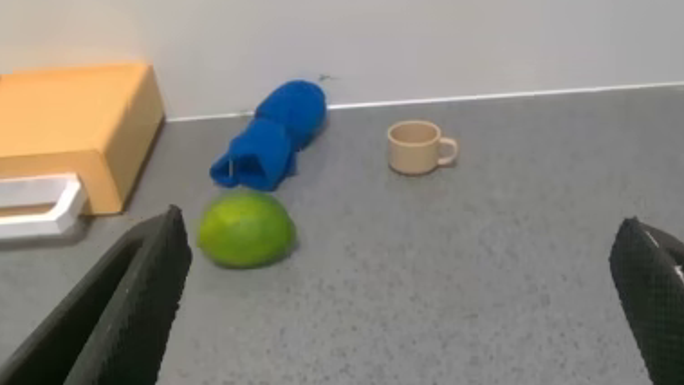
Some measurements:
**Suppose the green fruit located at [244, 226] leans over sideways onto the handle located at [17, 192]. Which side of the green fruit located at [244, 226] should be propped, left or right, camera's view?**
Left.

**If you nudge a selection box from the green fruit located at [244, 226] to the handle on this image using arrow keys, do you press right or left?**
Left.

